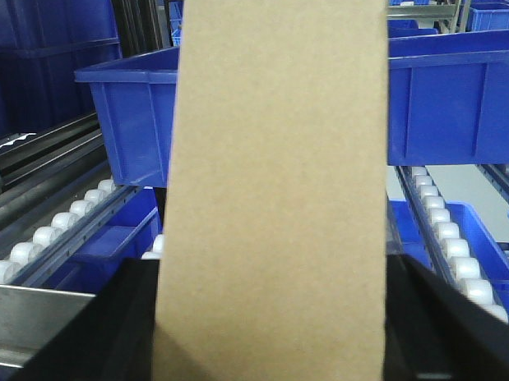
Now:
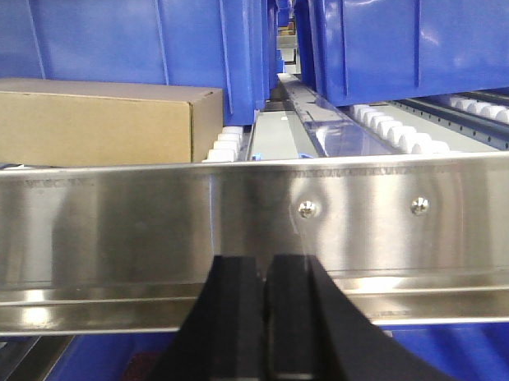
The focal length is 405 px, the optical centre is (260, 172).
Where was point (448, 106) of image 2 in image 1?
[505, 170]
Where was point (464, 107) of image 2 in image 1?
out of view
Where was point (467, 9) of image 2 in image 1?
out of view
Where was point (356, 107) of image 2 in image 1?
[414, 171]
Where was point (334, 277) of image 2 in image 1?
out of view
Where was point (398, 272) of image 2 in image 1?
out of view
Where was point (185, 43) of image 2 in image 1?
hidden
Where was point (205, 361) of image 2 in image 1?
on the gripper
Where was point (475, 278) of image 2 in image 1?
out of view
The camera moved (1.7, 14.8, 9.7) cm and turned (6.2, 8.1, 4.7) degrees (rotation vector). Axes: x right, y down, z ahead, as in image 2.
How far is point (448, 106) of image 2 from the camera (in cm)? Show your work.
In image 1: (505, 170)
Lens distortion: small
With the camera's turn undone = (505, 170) rotated by (-6.2, -8.1, -4.7) degrees = (434, 196)
Shift in y = 196 - 106 = 90 px
Pixels from centre = 196 - 172 = 24 px
Depth = (focal length × move down - pixels from centre × move ahead) / shift = (405 × 14.8 - 24 × 9.7) / 90 = (5994 - 232.8) / 90 = 5761.2 / 90 = 64.0 cm
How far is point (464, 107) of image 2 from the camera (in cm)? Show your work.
In image 1: out of view, so can't triangulate
Estimated depth ≈ 60.0 cm
